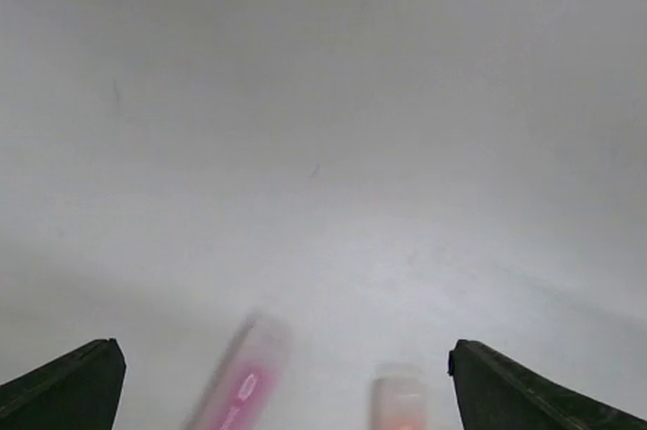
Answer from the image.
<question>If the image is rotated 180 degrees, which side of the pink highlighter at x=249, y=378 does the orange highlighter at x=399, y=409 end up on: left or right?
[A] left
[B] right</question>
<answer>A</answer>
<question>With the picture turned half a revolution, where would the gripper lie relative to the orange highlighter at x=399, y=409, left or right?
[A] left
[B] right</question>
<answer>B</answer>
